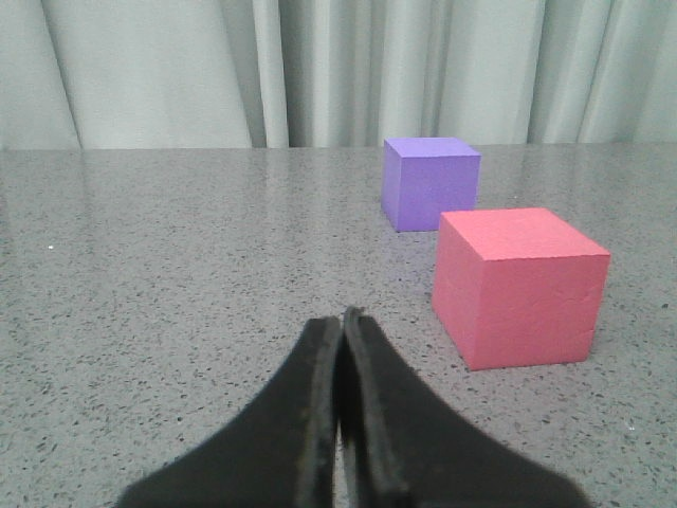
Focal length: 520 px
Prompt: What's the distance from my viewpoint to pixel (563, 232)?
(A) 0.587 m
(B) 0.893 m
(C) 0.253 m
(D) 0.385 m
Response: C

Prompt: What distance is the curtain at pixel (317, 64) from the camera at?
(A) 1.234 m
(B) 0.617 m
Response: B

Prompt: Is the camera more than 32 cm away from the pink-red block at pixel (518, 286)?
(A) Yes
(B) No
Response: B

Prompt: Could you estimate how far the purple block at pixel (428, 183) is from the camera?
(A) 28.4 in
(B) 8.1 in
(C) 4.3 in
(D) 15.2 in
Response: D

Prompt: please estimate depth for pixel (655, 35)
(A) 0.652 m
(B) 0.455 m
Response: A

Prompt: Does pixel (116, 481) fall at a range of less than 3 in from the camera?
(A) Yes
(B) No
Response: B

